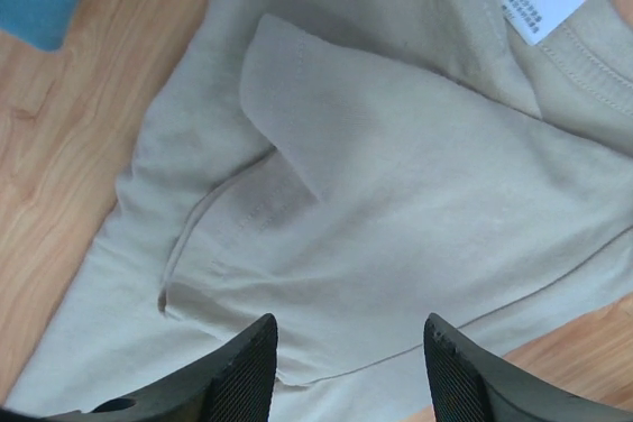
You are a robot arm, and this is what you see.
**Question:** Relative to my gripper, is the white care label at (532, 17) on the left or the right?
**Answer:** Right.

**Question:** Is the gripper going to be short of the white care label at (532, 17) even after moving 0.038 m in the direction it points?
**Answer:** Yes.

